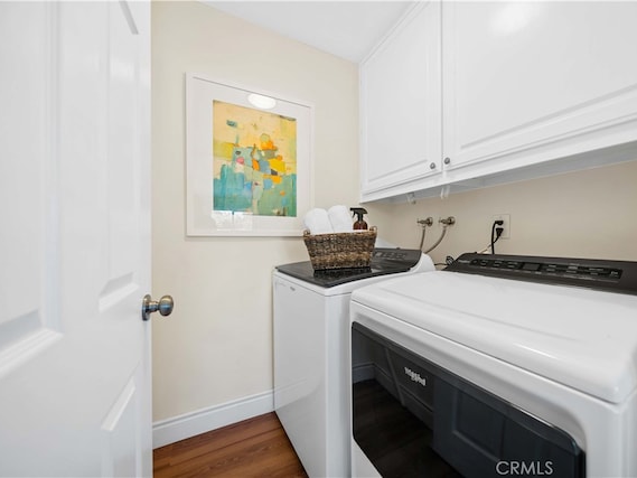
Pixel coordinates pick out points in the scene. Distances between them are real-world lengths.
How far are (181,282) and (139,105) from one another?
3.15 feet

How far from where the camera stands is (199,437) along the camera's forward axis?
1.45m

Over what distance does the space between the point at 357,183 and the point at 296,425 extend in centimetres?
152

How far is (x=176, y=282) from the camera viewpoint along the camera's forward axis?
56.2 inches

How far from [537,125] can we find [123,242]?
50.0 inches

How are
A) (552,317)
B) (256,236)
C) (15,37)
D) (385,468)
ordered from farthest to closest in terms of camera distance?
(256,236), (385,468), (552,317), (15,37)

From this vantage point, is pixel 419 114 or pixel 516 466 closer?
pixel 516 466

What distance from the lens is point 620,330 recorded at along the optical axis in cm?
43

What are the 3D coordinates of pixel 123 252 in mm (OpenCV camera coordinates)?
(-420, 30, 596)

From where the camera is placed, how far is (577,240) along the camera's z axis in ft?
3.30

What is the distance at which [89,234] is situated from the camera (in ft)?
1.44

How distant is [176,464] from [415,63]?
2319 millimetres

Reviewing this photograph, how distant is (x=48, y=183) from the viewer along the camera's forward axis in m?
0.35

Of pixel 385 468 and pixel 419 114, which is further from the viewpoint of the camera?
pixel 419 114

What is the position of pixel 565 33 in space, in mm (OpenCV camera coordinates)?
(772, -640, 766)

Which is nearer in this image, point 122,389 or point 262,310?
point 122,389

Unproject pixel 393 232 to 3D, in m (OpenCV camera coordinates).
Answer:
(0.60, -0.05, 2.01)

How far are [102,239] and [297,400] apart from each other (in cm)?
108

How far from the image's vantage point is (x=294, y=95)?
1.72 metres

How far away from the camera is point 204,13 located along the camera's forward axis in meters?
1.49

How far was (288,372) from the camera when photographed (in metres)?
1.35

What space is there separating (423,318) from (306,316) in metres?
0.60

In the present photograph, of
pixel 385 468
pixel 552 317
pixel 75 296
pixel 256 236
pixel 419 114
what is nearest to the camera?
pixel 75 296
